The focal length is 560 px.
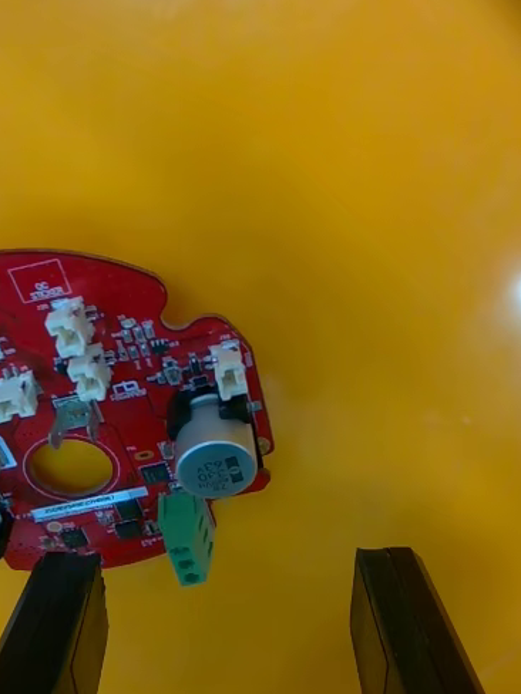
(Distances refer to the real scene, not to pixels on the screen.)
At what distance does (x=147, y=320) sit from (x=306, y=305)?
3.6cm

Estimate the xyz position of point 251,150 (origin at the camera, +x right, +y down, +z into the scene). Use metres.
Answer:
(-0.002, -0.038, 0.106)

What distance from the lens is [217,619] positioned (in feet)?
0.537

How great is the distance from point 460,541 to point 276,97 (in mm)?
125

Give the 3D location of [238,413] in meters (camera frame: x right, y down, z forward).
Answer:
(-0.004, 0.013, 0.112)

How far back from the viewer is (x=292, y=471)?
0.142 meters

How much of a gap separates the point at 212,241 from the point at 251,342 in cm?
2.5

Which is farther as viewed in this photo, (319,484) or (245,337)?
(319,484)

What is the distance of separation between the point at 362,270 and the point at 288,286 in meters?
0.016

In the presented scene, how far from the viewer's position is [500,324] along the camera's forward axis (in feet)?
0.422

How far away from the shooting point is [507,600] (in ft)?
0.557

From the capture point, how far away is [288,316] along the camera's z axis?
0.123 m

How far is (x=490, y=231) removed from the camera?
11.8 centimetres

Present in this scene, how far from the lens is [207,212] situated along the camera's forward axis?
0.111 m

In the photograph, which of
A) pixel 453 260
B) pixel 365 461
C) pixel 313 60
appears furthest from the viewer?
pixel 365 461

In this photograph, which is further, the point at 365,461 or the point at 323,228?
the point at 365,461

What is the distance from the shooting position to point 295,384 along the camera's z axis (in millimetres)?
131
